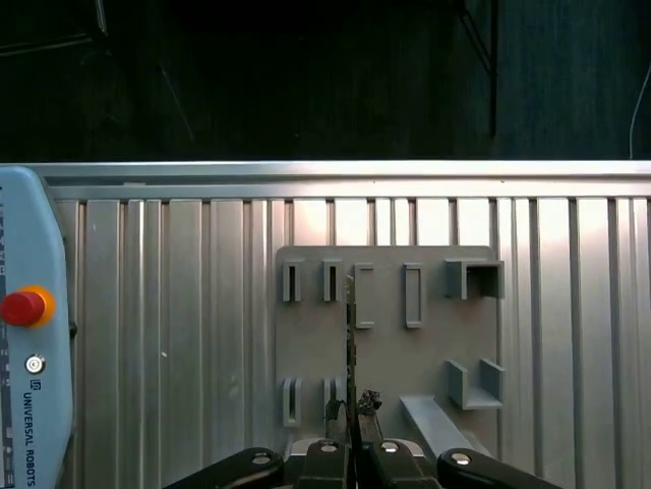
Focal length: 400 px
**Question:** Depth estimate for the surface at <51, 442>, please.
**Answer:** 34.3 cm

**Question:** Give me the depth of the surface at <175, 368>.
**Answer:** 38.0 cm

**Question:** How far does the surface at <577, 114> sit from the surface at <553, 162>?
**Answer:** 107.0 cm

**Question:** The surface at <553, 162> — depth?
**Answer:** 39.2 cm

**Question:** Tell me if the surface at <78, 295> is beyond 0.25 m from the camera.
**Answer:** yes

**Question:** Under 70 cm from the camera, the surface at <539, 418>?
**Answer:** yes

